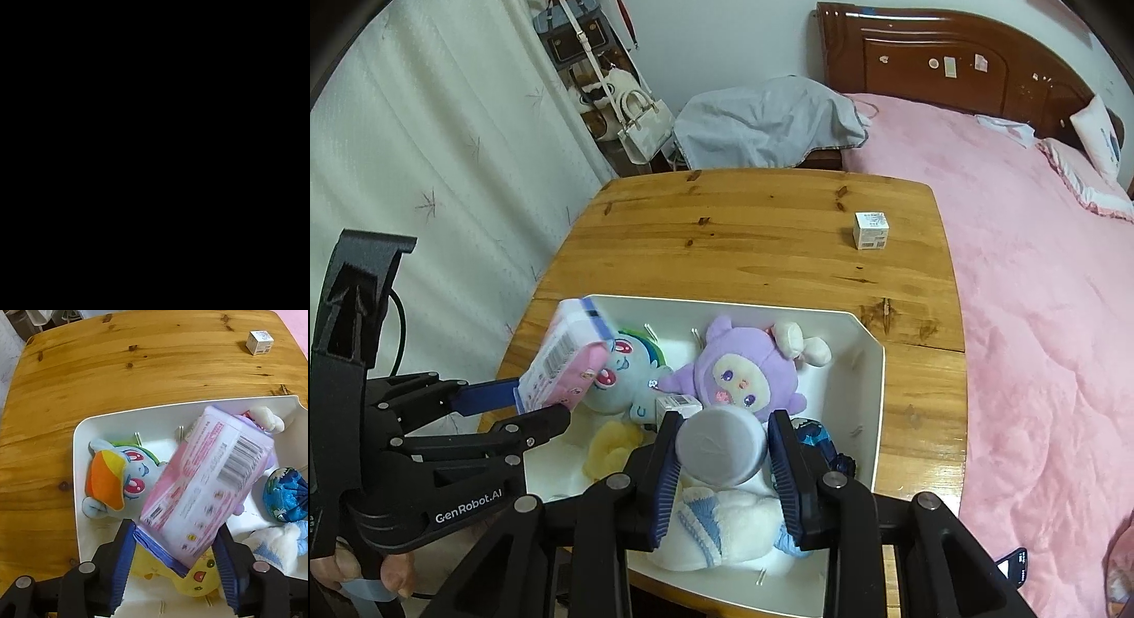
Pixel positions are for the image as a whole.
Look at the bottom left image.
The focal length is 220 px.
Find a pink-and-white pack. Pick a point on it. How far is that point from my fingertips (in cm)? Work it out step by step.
Where the fingertips would meet: at (170, 526), depth ≈ 13.1 cm
Pink-and-white pack: at (205, 481), depth ≈ 9.8 cm
Ahead = object depth - fingertip depth = 9.8 - 13.1 = -3.3 cm
Right of the fingertips ≈ 1.6 cm
Down from the fingertips ≈ -2.9 cm
Distance = √(ahead² + right² + down²) = √((-3.3)² + 1.6² + (-2.9)²) = 4.7 cm
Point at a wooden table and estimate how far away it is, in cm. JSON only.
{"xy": [134, 349], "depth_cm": 37.2}
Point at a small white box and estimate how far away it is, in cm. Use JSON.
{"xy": [259, 341], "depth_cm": 33.2}
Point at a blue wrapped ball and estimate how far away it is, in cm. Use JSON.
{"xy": [287, 496], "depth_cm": 25.3}
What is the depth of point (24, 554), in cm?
27.0
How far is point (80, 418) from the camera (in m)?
0.331
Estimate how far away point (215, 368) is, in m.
0.355
